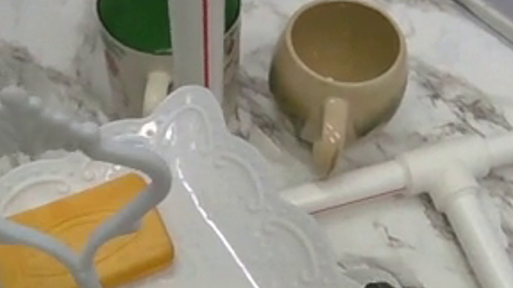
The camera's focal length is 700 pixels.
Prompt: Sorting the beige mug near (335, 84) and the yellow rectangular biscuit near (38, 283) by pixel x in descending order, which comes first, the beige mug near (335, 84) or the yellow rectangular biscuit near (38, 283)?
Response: the beige mug

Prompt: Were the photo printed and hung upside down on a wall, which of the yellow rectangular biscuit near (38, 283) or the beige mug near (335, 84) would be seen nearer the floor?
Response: the beige mug

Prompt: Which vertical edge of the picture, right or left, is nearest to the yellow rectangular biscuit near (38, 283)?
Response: left

